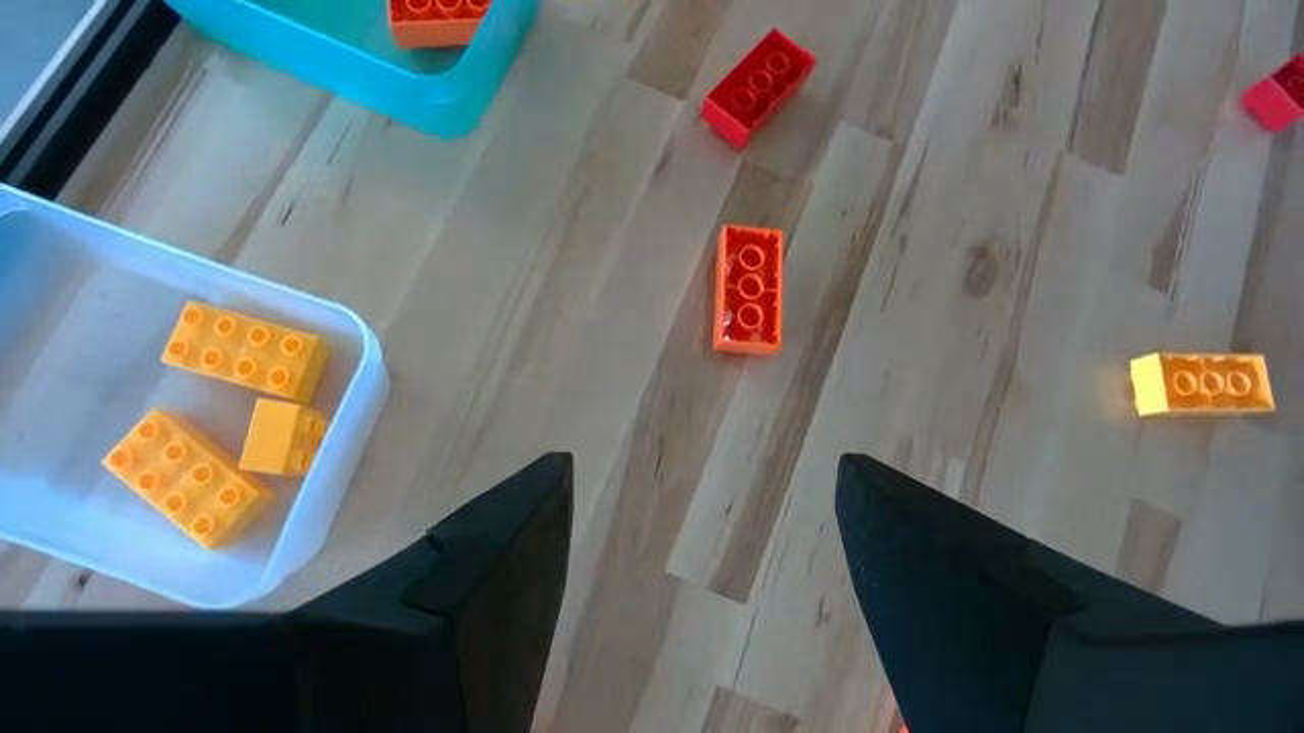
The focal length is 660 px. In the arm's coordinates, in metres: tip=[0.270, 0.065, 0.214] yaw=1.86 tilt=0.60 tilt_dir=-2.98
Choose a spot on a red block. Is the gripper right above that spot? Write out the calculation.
Red block: at (771, 72)
Going straight down, the gripper lands at: (637, 520)
Gap right in the image ≈ 0.073 m
Gap up in the image ≈ 0.248 m
Image right, in the arm's axes = (cos(yaw), sin(yaw)) = (cos(1.86), sin(1.86)) = (-0.285, 0.958)
Image up, in the arm's axes = (-sin(yaw), cos(yaw)) = (-0.958, -0.285)
Move = gap right × image right + gap up × image up = 0.073 × (-0.285, 0.958) + 0.248 × (-0.958, -0.285) = (-0.258, -0.001) m
Goal = tip + move = (0.270, 0.065) + (-0.258, -0.001) = (0.012, 0.064) m
Length of the move = √((-0.258)² + (-0.001)²) = 0.258 m
Lined up (within 0.02 m)? 0.258 ≥ 0.02, so no
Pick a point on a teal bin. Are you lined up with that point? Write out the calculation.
Teal bin: at (322, 39)
Going straight down, the gripper lands at: (637, 520)
Gap right in the image ≈ -0.152 m
Gap up in the image ≈ 0.215 m
Image right, in the arm's axes = (cos(yaw), sin(yaw)) = (cos(1.86), sin(1.86)) = (-0.285, 0.958)
Image up, in the arm's axes = (-sin(yaw), cos(yaw)) = (-0.958, -0.285)
Move = gap right × image right + gap up × image up = -0.152 × (-0.285, 0.958) + 0.215 × (-0.958, -0.285) = (-0.163, -0.207) m
Goal = tip + move = (0.270, 0.065) + (-0.163, -0.207) = (0.107, -0.142) m
Length of the move = √((-0.163)² + (-0.207)²) = 0.263 m
Lined up (within 0.02 m)? 0.263 ≥ 0.02, so no
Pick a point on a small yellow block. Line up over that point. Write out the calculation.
Small yellow block: at (1184, 383)
Going straight down, the gripper lands at: (637, 520)
Gap right in the image ≈ 0.298 m
Gap up in the image ≈ 0.072 m
Image right, in the arm's axes = (cos(yaw), sin(yaw)) = (cos(1.86), sin(1.86)) = (-0.285, 0.958)
Image up, in the arm's axes = (-sin(yaw), cos(yaw)) = (-0.958, -0.285)
Move = gap right × image right + gap up × image up = 0.298 × (-0.285, 0.958) + 0.072 × (-0.958, -0.285) = (-0.154, 0.265) m
Goal = tip + move = (0.270, 0.065) + (-0.154, 0.265) = (0.116, 0.330) m
Length of the move = √((-0.154)² + 0.265²) = 0.306 m
Lined up already (within 0.02 m)? 0.306 ≥ 0.02, so no
